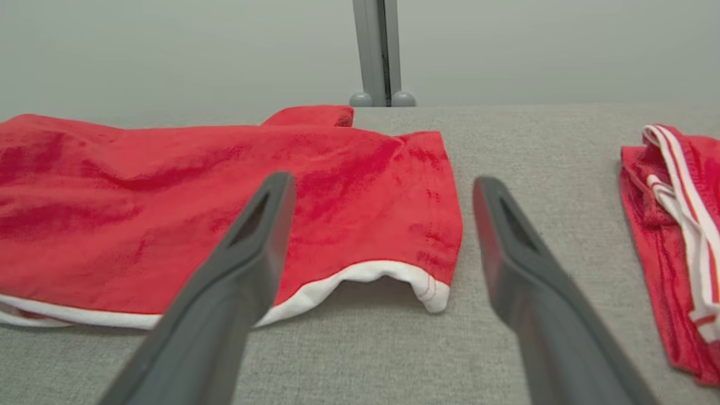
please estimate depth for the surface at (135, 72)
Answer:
79.3 centimetres
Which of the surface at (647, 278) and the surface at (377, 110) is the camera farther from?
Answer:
The surface at (377, 110)
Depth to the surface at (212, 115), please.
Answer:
81.2 centimetres
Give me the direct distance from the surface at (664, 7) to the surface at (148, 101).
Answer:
84.0 centimetres
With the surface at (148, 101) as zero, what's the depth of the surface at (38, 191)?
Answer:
-56.8 centimetres
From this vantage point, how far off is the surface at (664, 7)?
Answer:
56.9 centimetres
